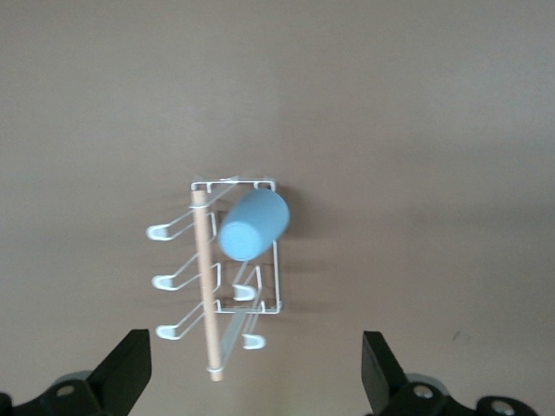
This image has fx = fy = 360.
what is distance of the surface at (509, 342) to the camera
583 mm
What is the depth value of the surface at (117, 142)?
592 mm
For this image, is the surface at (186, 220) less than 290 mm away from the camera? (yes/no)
no
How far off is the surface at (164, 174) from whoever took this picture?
594 mm
